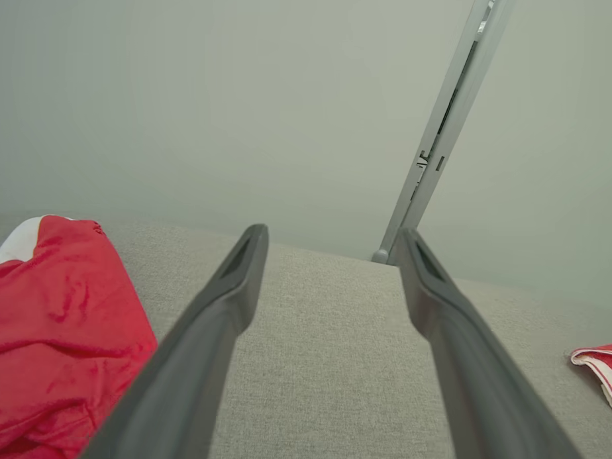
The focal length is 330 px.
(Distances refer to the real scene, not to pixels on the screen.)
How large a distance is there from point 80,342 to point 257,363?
0.399 feet

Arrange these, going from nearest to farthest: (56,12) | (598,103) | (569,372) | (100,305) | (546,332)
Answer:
(100,305) → (569,372) → (546,332) → (56,12) → (598,103)

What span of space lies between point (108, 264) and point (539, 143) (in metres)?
0.826

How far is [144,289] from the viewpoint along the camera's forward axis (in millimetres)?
303

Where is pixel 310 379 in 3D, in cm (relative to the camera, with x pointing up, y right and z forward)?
(-11.9, 0.3, 25.8)

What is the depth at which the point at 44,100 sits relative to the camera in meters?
0.602

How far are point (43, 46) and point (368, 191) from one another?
675 mm

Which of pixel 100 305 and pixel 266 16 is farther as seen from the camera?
pixel 266 16

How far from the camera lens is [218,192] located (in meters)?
0.700

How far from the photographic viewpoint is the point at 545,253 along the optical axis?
805 millimetres

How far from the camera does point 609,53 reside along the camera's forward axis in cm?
60.2

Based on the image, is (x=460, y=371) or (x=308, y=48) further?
(x=308, y=48)

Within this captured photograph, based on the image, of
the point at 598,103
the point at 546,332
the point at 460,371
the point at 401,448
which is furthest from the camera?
the point at 598,103

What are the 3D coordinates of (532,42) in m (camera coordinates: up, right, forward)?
(0.372, 0.449, 0.593)

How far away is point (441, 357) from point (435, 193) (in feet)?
2.364

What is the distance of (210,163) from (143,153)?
13.2cm

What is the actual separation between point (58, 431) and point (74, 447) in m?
0.012

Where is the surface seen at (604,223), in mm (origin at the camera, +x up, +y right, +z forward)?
(14, 762, 769)

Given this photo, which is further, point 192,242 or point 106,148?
point 106,148

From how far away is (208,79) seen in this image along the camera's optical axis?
602 mm

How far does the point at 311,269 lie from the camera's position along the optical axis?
40.8 cm

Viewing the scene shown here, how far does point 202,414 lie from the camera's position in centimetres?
6.4

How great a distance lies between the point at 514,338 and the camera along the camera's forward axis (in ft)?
1.217
